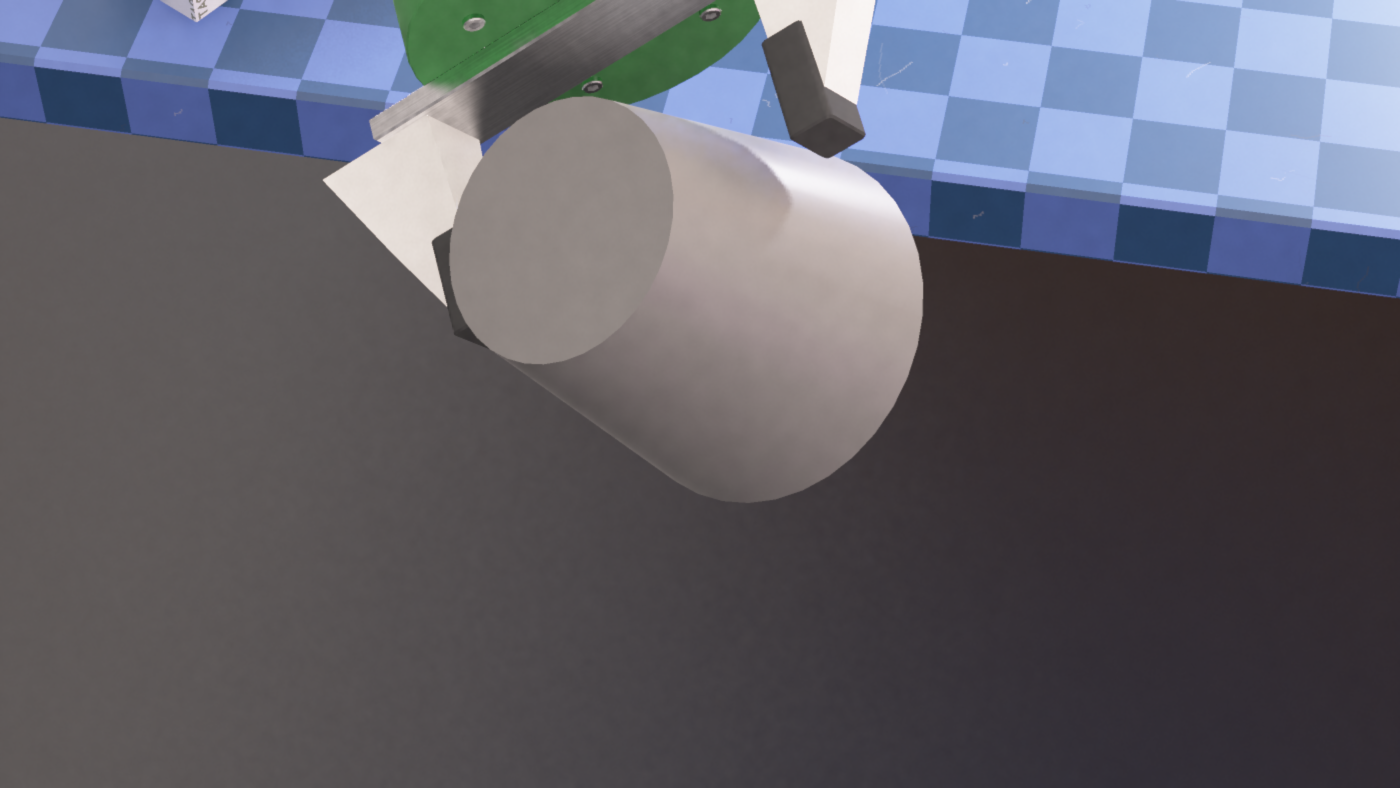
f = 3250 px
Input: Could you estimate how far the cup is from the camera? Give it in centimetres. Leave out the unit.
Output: 65
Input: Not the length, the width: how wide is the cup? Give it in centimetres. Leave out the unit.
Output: 10
